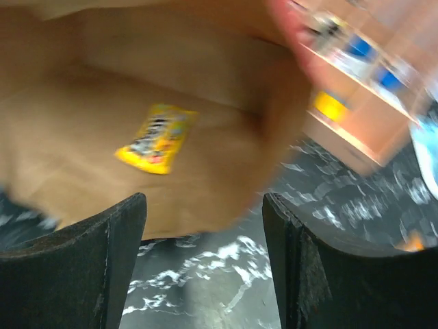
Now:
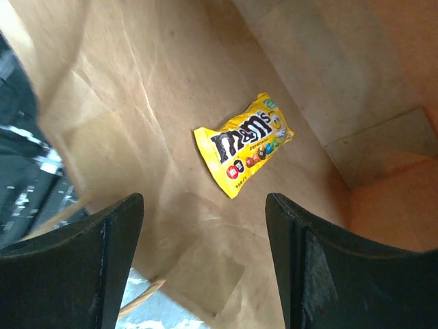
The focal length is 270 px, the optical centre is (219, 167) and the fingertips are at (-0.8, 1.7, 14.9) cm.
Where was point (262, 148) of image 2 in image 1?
[172, 134]
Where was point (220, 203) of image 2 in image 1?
[157, 181]
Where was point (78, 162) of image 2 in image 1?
[52, 203]
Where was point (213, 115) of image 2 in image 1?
[127, 138]
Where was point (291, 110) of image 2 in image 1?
[186, 99]
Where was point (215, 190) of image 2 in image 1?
[150, 176]
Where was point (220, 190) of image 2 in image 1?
[152, 174]
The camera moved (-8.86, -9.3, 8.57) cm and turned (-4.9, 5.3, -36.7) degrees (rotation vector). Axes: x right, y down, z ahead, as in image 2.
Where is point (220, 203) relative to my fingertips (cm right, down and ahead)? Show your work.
In image 1: (157, 181)
Lens distortion: small
Without the rotation = (157, 181) rotated by (4.9, -5.3, 36.7) degrees = (143, 111)
Shift in y = 111 − 203 = -92 px
Pixels from centre = 111 − 167 = -56 px
Depth = (focal length × move down − pixels from centre × move ahead) ÷ shift = (270 × (-9.3) − (-56) × 8.57) ÷ (-92) = (-2511 − (-479.92)) ÷ (-92) = -2031.08 ÷ (-92) = 22.1 cm
Right of the camera = (x − centre x) × depth ÷ focal length = (220 − 219) × 22.1 ÷ 270 = 0.1 cm
Down from the camera = (y − centre y) × depth ÷ focal length = (203 − 167) × 22.1 ÷ 270 = 2.9 cm
From the fingertips = (right, down, depth) − fingertips = (0.1, 2.9, 22.1) − (-0.8, 1.7, 14.9) = (0.9, 1.2, 7.2) cm
Between the fingers? no
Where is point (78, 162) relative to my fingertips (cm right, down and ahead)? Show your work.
In image 1: (52, 203)
Lens distortion: small
Without the rotation = (52, 203) rotated by (4.9, -5.3, 36.7) degrees = (35, 60)
Shift in y = 60 − 162 = -102 px
Pixels from centre = 60 − 167 = -107 px
Depth = (focal length × move down − pixels from centre × move ahead) ÷ shift = (270 × (-9.3) − (-107) × 8.57) ÷ (-102) = (-2511 − (-916.99)) ÷ (-102) = -1594.01 ÷ (-102) = 15.6 cm
Right of the camera = (x − centre x) × depth ÷ focal length = (78 − 219) × 15.6 ÷ 270 = -8.1 cm
Down from the camera = (y − centre y) × depth ÷ focal length = (162 − 167) × 15.6 ÷ 270 = -0.3 cm
From the fingertips = (right, down, depth) − fingertips = (-8.1, -0.3, 15.6) − (-0.8, 1.7, 14.9) = (-7.3, -2.0, 0.7) cm
Between the fingers? no
